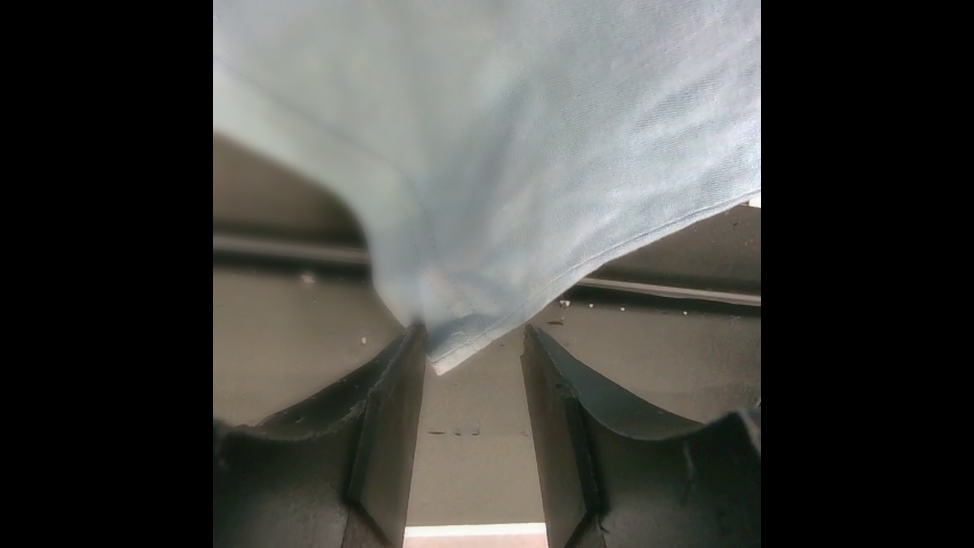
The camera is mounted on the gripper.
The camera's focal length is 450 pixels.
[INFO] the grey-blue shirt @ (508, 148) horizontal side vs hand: Right
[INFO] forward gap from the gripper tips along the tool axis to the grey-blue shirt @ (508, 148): 2.5 cm
